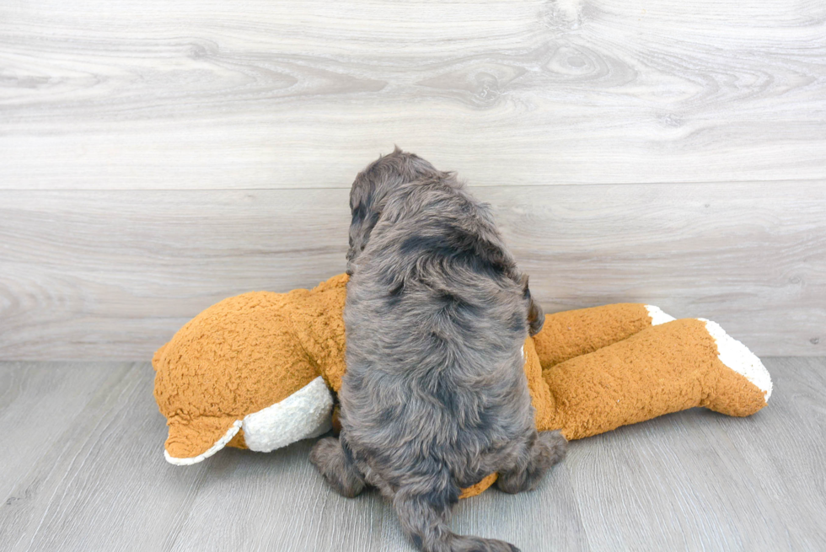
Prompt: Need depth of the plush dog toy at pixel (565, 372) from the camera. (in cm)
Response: ~97.4 cm

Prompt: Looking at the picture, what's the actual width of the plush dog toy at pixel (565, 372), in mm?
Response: ~298 mm

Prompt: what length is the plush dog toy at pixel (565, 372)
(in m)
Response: ~0.720 m

